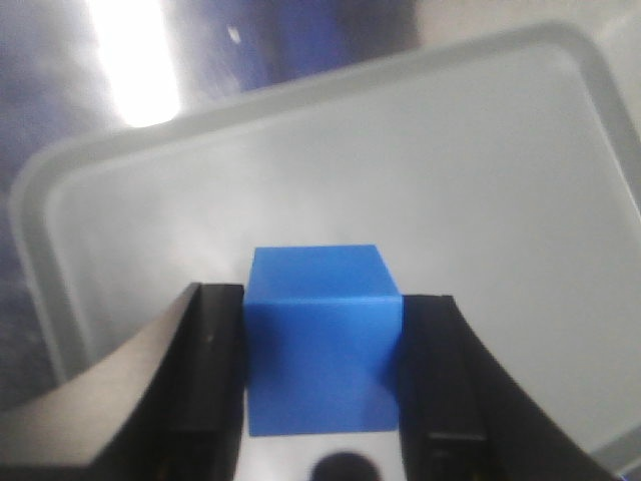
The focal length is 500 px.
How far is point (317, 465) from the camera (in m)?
0.25
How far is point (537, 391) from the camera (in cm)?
27.6
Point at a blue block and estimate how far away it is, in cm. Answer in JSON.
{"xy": [324, 306], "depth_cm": 10.7}
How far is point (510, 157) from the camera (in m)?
0.30
